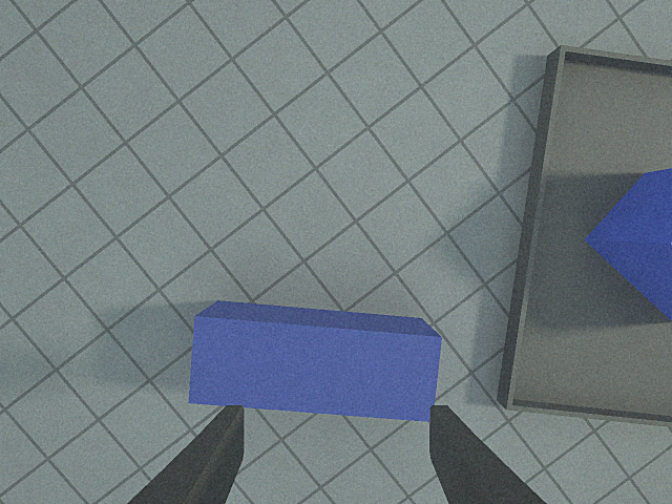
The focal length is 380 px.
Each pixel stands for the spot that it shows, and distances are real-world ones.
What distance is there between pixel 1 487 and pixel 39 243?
0.122 m

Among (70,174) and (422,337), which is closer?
(422,337)

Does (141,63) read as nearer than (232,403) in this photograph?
No

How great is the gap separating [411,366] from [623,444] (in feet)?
0.437

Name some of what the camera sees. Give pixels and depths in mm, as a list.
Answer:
- tray [560,278]: 185 mm
- block [314,361]: 153 mm

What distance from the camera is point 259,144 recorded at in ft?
0.591

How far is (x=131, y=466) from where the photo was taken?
0.616 feet

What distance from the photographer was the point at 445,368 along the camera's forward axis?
18.9 centimetres

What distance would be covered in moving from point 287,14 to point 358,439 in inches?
8.17

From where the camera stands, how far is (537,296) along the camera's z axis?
0.608ft

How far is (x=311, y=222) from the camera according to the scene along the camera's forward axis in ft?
0.601

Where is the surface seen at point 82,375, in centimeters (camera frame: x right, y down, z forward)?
(-12.3, 6.0, 18.4)

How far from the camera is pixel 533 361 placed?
0.187m

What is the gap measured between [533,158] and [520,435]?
138 millimetres

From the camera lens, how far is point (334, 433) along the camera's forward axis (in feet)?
0.623

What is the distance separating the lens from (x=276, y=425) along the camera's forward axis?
18.9 centimetres

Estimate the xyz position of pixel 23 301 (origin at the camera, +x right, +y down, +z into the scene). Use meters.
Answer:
(-0.149, 0.024, 0.182)
